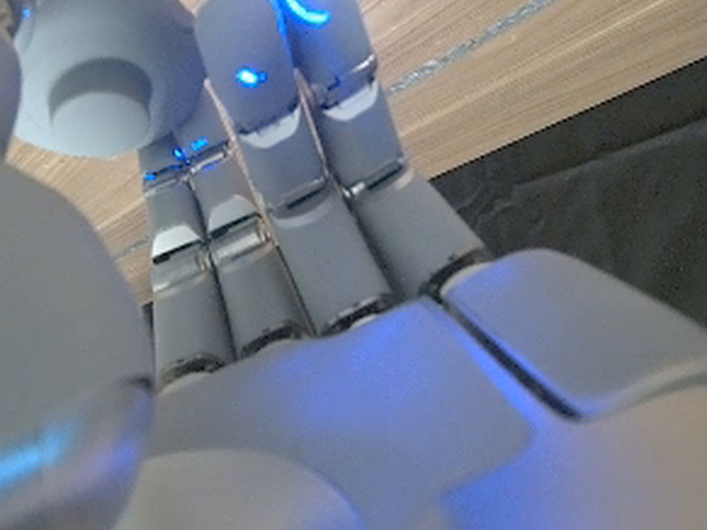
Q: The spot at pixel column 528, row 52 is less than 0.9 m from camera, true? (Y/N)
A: Y.
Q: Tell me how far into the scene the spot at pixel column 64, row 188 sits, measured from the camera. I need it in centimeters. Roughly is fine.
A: 48
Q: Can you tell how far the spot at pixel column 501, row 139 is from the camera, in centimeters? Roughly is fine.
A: 66
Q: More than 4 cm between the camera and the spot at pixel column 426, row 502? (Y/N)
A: Y.
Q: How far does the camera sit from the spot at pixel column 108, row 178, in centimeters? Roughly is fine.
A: 49
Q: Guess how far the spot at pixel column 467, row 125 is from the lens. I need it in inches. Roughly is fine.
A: 23
